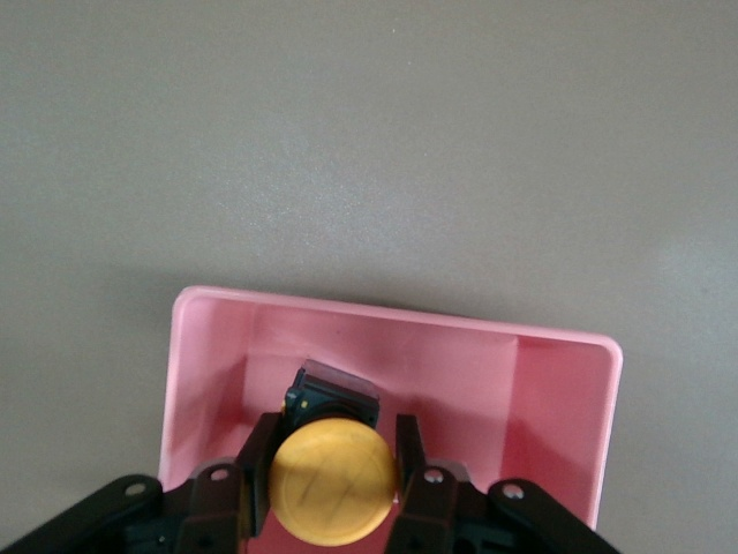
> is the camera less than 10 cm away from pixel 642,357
No
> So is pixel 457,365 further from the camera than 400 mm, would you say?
No
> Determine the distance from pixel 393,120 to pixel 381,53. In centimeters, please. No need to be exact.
About 3 cm
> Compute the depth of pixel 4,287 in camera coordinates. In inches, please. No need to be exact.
About 8 in
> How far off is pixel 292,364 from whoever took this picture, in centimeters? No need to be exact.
About 21 cm
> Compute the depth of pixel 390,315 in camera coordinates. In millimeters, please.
About 147 mm
